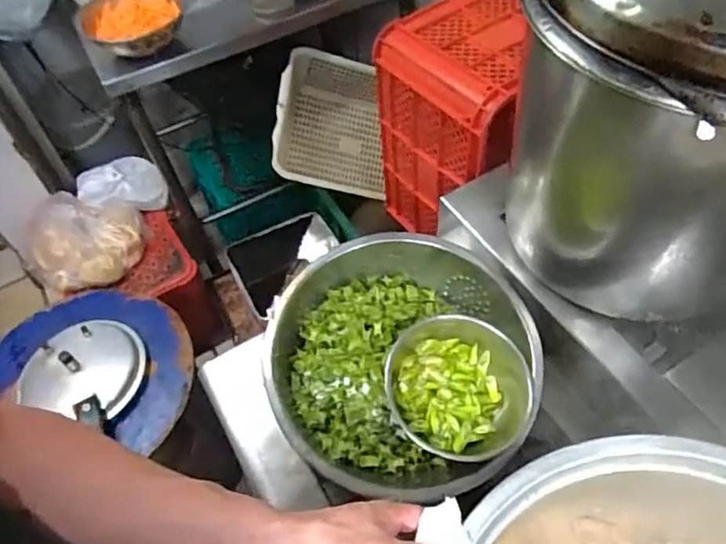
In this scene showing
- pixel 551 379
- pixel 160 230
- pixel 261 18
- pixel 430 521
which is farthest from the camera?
pixel 160 230

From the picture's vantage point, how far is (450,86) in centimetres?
93.9

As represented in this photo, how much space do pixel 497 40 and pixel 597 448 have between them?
70.1cm

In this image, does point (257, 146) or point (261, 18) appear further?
point (257, 146)

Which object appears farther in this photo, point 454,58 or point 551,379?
point 454,58

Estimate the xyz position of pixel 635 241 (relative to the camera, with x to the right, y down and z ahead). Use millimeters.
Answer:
(328, -36, 699)

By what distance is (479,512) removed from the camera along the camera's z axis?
0.52m

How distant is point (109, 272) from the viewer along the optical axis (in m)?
1.49

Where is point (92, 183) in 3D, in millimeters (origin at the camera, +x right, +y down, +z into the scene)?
(-751, -247, 1608)

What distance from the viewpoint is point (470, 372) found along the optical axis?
2.337 ft

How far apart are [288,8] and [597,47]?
40.09 inches

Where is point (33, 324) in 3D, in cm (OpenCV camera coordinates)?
(-72.5, 11.5, 127.6)

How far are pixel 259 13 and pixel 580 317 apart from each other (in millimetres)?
992

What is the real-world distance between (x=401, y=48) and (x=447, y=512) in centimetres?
77.4

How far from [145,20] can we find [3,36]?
35.7 centimetres

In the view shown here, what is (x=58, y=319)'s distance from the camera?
1290 mm

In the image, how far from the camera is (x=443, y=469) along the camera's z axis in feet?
2.35

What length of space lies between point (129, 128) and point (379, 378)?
4.831 feet

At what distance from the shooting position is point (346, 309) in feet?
2.49

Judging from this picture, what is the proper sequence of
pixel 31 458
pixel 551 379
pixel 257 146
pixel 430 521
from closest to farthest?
pixel 31 458 → pixel 430 521 → pixel 551 379 → pixel 257 146

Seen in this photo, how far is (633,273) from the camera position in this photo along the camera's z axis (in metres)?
0.71

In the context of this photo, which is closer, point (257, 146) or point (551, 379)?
point (551, 379)

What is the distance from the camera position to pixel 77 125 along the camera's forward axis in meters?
1.86
